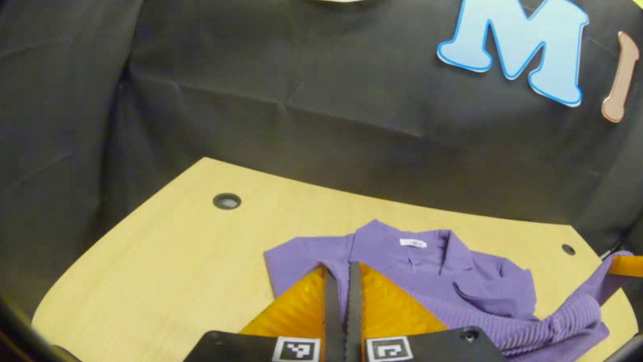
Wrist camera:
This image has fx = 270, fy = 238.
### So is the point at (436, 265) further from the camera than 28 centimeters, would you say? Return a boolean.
true

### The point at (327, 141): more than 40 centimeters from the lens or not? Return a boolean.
true

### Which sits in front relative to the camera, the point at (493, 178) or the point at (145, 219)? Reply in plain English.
The nearer to the camera, of the point at (493, 178) and the point at (145, 219), is the point at (145, 219).

